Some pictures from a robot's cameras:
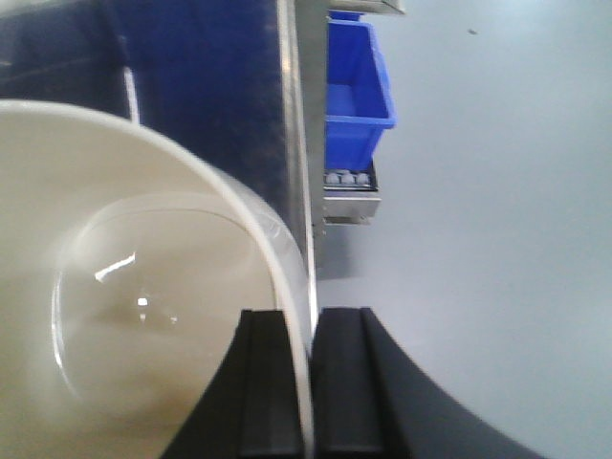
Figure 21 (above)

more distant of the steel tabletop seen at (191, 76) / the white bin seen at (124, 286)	The steel tabletop.
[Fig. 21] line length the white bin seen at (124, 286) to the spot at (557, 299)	119cm.
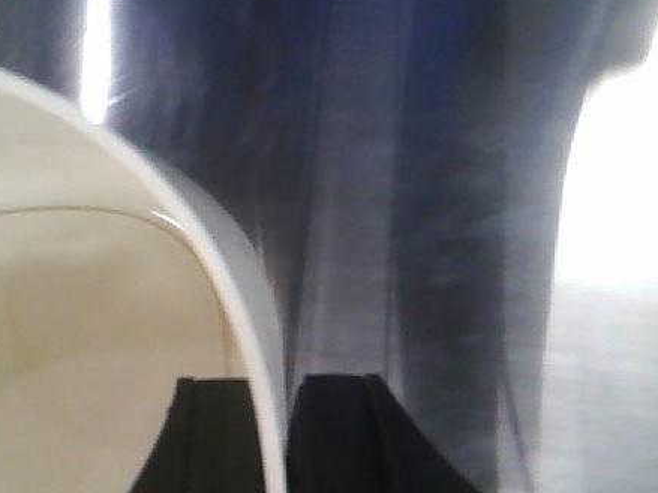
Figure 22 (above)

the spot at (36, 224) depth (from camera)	17cm.
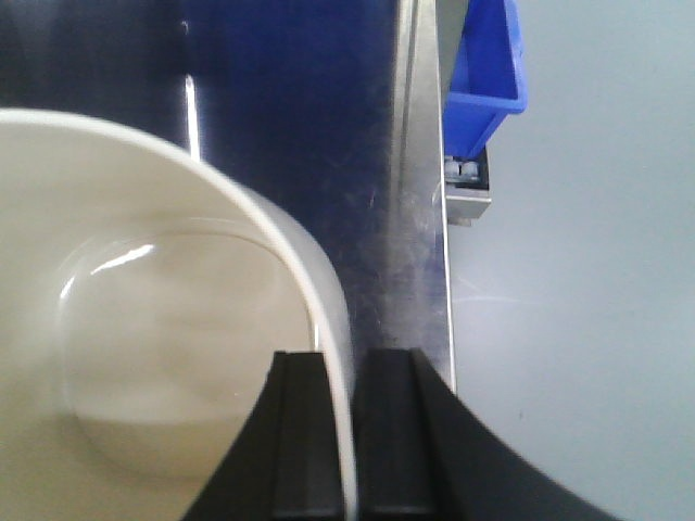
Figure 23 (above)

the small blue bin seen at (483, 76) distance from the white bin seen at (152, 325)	100cm.
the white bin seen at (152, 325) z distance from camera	18cm.
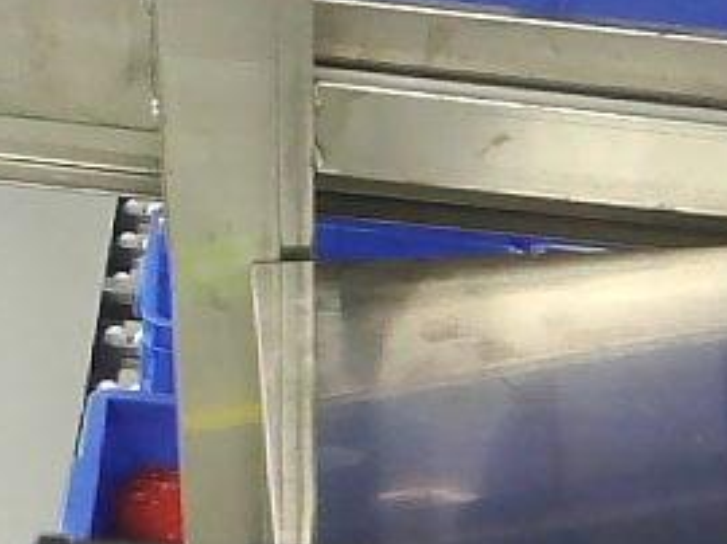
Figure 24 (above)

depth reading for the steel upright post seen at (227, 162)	55cm.
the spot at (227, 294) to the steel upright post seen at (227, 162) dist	6cm.
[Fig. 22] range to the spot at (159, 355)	18cm.
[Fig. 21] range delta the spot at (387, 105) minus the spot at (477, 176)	-34cm.
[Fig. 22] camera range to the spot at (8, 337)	18cm.
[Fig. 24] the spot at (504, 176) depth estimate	58cm.
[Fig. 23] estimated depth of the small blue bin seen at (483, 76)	106cm.
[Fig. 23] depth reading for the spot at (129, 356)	18cm.
